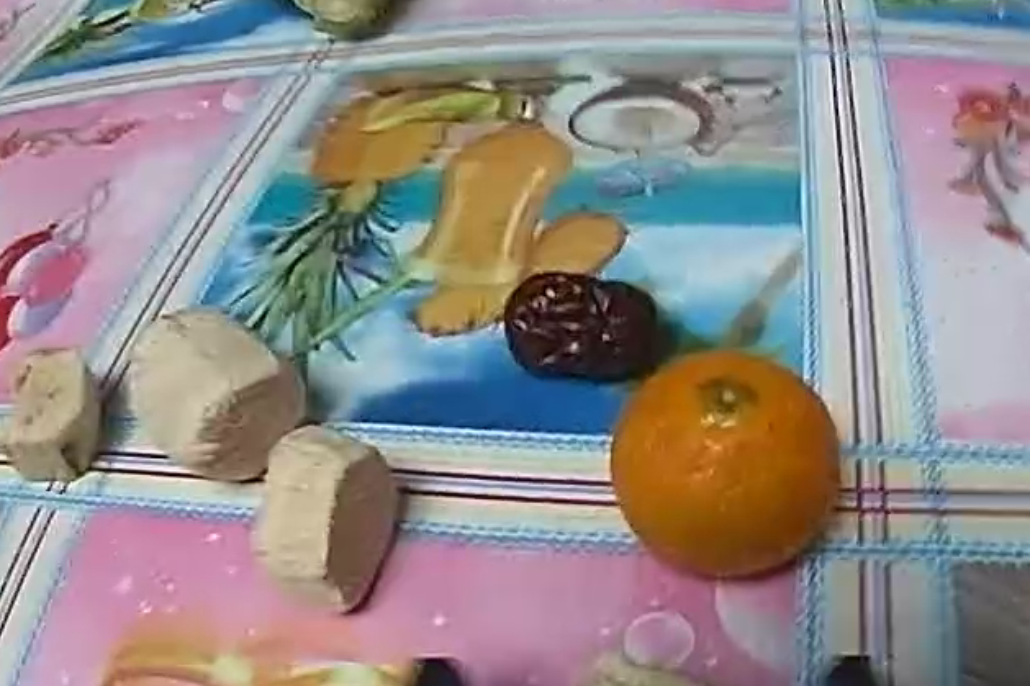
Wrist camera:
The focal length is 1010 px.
From the lens, the orange at (726, 452) is about 5.0 in away.
A gripper closing on the orange at (726, 452) needs an opening of about 1.2 in.
